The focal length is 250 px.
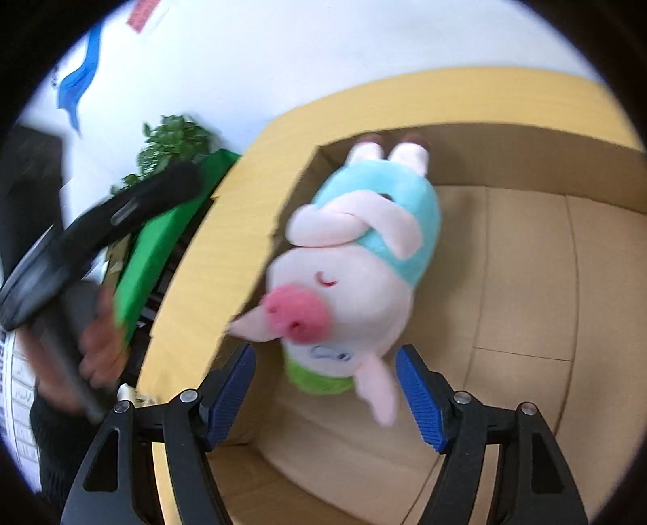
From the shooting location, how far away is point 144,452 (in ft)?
0.169

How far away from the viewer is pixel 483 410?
0.057 meters

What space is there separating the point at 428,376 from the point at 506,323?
3.60 inches

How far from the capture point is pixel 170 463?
0.132 ft

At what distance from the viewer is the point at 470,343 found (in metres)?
0.135

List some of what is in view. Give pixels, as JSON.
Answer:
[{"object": "pig", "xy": [355, 259]}, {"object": "leafy plant", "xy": [174, 141]}, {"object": "green board", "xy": [162, 250]}]

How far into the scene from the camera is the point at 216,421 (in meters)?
0.063

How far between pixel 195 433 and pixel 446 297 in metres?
0.162

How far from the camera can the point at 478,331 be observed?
135 millimetres

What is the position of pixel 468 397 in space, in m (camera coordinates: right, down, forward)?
(0.047, 0.039, 0.065)

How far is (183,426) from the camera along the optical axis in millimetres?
53

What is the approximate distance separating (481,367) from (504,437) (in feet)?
0.278

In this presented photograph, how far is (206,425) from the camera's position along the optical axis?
0.192 feet

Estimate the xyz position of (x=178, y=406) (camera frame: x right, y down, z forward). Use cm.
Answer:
(-4.6, 4.0, 6.1)
